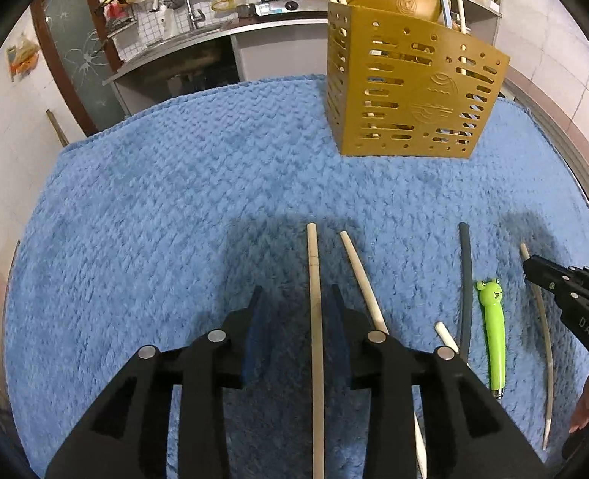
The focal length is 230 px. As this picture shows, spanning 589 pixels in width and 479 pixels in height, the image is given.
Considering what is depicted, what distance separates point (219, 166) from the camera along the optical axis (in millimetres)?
193

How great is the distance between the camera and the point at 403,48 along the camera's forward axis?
0.102m

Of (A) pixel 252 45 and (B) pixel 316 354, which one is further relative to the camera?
(A) pixel 252 45

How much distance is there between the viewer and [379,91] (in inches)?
5.34

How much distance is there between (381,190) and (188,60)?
1057 mm

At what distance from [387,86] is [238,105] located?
7.17 inches

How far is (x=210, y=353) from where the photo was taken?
6.6cm

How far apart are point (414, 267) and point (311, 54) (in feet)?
3.467

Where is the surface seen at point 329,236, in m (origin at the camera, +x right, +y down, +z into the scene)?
(0.023, -0.002, 0.155)

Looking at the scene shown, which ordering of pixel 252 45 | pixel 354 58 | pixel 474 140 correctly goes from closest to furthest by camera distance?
pixel 354 58 → pixel 474 140 → pixel 252 45

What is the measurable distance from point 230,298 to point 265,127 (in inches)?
6.62

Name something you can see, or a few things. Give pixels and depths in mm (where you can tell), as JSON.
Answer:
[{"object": "blue mat", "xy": [163, 206], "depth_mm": 176}, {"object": "sink", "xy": [188, 26]}, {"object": "yellow slotted utensil holder", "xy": [409, 87], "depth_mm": 129}, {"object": "wooden chopstick", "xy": [315, 316], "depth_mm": 129}]

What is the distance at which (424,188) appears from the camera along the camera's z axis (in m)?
0.171

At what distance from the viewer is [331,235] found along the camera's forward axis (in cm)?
15.5

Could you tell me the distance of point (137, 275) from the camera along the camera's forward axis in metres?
0.147

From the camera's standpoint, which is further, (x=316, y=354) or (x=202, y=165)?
(x=202, y=165)

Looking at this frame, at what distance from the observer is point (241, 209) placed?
16.9 centimetres

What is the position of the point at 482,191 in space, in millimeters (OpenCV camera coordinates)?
(179, -45, 168)
